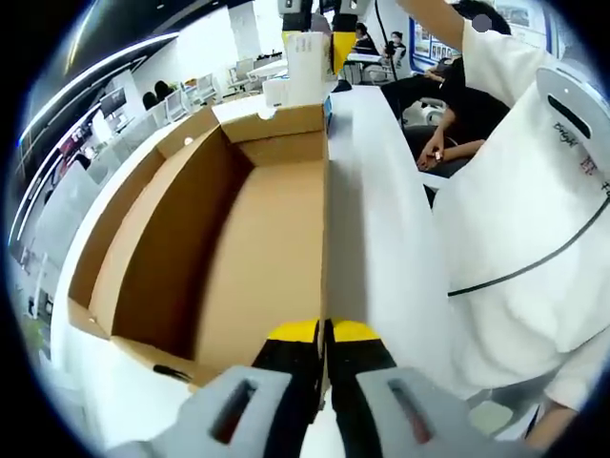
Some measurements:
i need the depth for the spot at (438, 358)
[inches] 5 inches
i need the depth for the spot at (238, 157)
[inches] 11 inches
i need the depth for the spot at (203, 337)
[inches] 6 inches
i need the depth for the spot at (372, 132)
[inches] 13 inches
